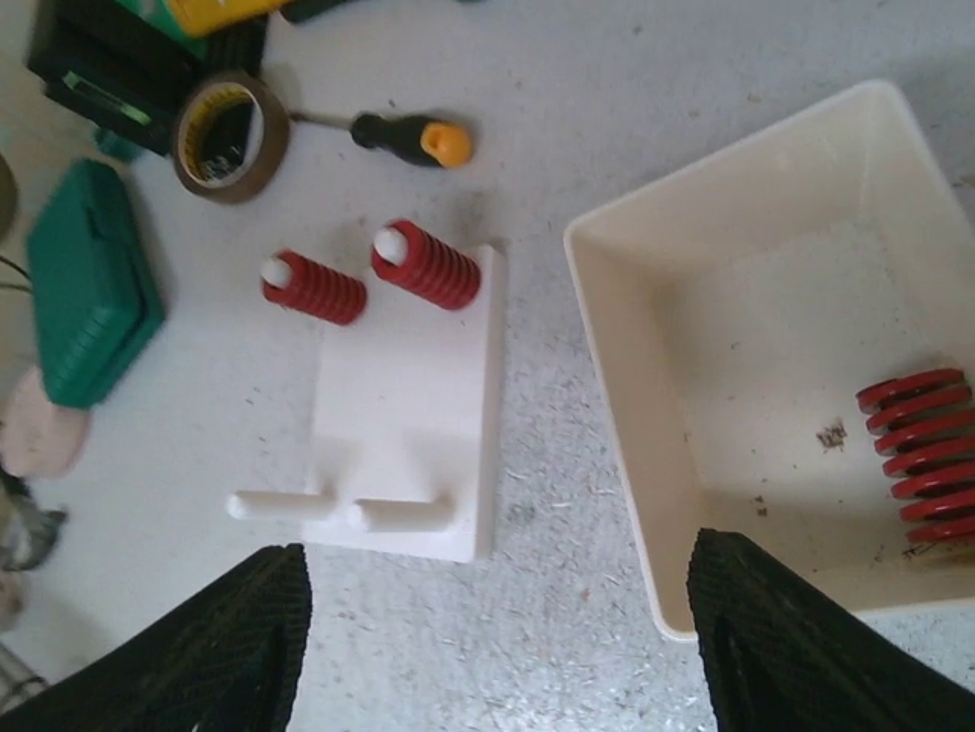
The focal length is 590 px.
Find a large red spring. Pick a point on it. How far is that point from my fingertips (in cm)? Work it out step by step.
Where the fingertips would meet: at (488, 567), depth ≈ 9.6 cm
Large red spring: at (922, 415), depth ≈ 18.6 cm
Ahead = object depth - fingertip depth = 18.6 - 9.6 = 9.0 cm
Right of the fingertips ≈ 13.9 cm
Down from the fingertips ≈ -1.7 cm
Distance = √(ahead² + right² + down²) = √(9.0² + 13.9² + (-1.7)²) = 16.6 cm
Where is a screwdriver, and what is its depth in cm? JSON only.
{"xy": [424, 141], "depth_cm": 33.1}
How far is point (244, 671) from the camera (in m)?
0.07
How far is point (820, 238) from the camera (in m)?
0.23
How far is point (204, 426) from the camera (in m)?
0.43
